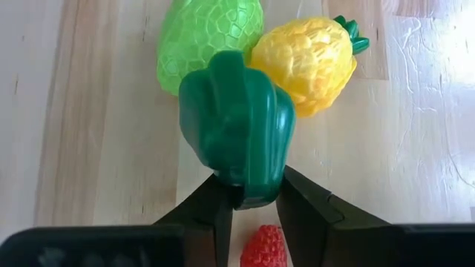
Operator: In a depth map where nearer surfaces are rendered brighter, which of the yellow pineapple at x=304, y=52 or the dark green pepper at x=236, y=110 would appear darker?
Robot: the yellow pineapple
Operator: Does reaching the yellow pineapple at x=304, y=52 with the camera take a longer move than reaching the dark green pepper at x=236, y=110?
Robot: yes
